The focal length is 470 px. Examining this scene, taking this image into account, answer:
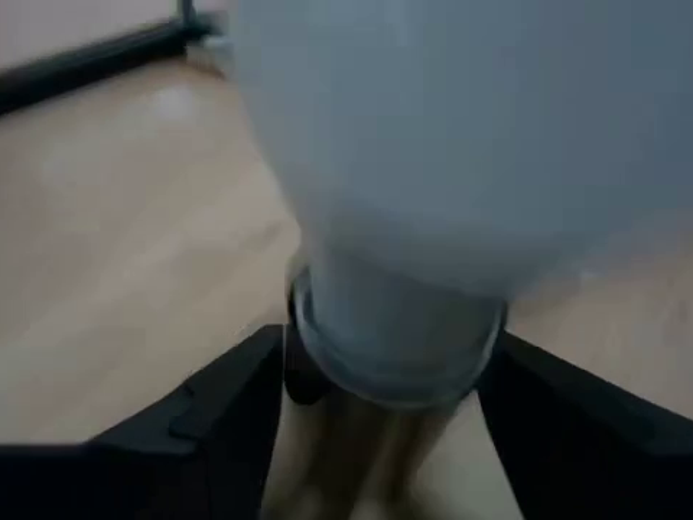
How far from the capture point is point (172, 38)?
1.223 feet

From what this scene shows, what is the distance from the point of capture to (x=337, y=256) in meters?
0.073

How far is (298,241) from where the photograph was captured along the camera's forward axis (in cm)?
22.6

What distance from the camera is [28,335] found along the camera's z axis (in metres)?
0.174

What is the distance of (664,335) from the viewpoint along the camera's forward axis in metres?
0.198

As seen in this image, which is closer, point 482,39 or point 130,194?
point 482,39

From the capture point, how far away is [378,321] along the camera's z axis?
7.9 centimetres

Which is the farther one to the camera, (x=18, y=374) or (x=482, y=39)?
(x=18, y=374)

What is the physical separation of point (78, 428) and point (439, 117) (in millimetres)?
154

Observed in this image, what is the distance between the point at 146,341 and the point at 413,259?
0.476ft

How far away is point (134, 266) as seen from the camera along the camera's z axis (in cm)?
20.5

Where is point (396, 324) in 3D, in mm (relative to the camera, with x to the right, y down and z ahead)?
(8, 11, 79)

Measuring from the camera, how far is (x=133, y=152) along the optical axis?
0.275m

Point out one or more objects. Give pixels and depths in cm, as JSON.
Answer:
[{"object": "white frosted lightbulb", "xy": [446, 145], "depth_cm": 5.6}]

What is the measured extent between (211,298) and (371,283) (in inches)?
5.41

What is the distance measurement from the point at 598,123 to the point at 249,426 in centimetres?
6.6

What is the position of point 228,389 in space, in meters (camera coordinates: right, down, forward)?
(-0.018, 0.020, 0.072)

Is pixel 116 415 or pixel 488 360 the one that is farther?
pixel 116 415
